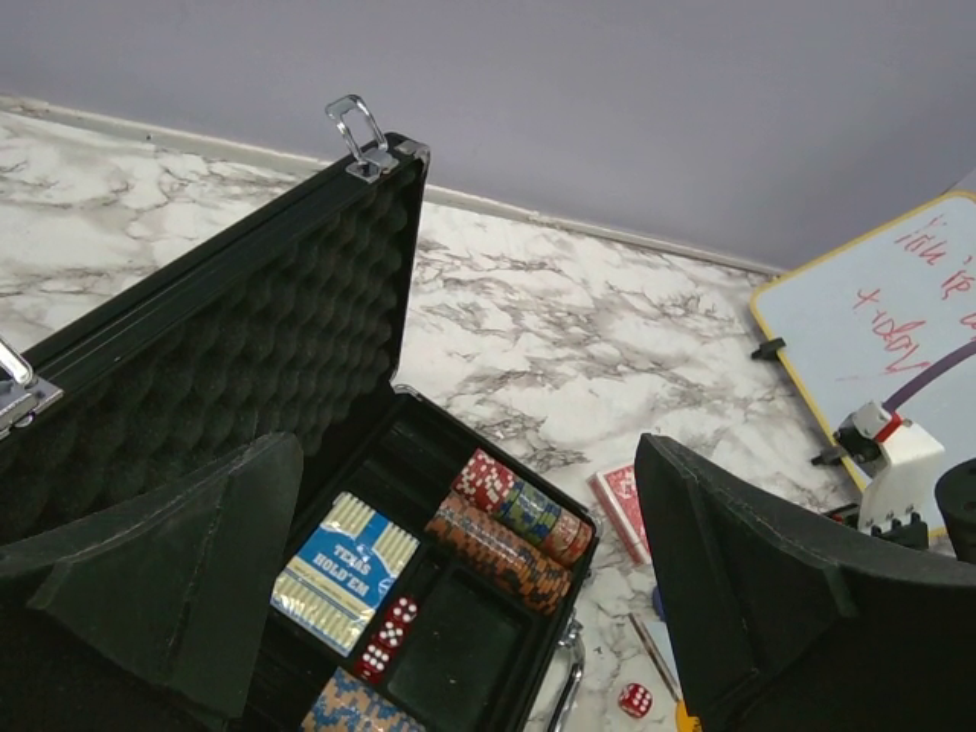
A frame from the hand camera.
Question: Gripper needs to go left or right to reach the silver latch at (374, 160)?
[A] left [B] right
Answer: A

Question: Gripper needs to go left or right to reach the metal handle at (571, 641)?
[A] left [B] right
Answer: B

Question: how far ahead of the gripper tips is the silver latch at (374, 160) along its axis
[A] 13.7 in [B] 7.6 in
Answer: B

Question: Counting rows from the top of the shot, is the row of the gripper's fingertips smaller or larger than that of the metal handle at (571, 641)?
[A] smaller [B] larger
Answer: A

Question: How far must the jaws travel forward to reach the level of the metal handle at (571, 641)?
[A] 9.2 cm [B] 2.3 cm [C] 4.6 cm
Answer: C

